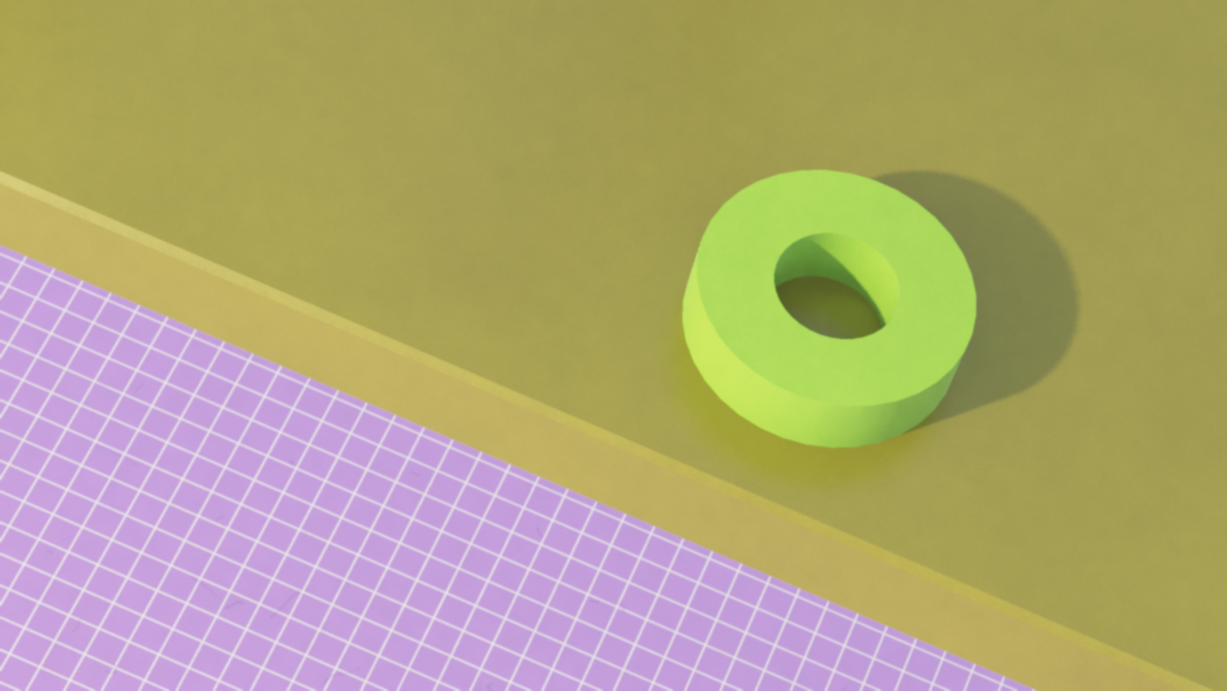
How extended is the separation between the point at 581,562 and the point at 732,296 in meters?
1.005

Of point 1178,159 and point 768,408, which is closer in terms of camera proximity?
point 768,408

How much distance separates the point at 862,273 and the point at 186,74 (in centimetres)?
17.9

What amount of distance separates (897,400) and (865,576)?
0.145 ft

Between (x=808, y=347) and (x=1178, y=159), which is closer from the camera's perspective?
(x=808, y=347)

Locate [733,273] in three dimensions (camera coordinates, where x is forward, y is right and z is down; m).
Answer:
(0.964, 0.029, -0.018)

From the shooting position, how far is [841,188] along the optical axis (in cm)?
98.4

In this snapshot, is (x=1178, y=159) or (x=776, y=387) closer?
(x=776, y=387)

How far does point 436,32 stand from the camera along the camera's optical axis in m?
1.015

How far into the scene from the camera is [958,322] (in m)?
0.967

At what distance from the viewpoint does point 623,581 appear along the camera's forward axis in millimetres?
1955

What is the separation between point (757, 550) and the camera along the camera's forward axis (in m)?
0.966

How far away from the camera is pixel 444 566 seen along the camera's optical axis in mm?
1942

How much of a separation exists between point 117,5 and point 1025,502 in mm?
264

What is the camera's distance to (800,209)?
0.979 meters

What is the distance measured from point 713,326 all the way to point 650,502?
48 millimetres

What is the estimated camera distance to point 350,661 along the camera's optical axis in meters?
1.903

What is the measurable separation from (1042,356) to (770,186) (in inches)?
3.22

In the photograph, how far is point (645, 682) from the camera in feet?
6.314

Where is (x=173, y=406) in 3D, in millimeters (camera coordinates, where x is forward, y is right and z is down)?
(1967, -221, 31)

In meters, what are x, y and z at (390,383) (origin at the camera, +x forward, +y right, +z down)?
(0.970, -0.055, 0.009)
